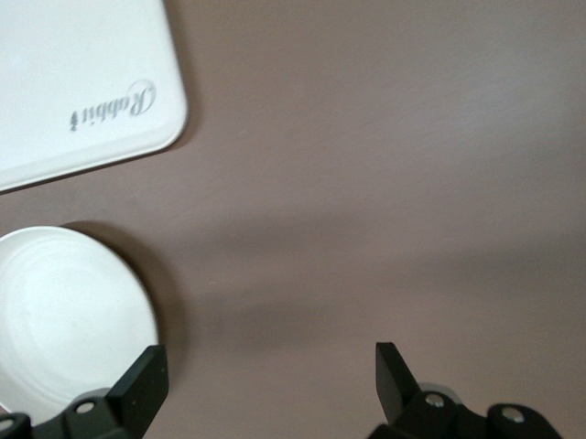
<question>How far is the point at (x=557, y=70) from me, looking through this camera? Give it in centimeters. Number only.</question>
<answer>24.8</answer>
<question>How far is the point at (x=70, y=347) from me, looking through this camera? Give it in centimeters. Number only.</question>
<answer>32.5</answer>
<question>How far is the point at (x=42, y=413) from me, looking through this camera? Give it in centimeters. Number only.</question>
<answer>32.9</answer>
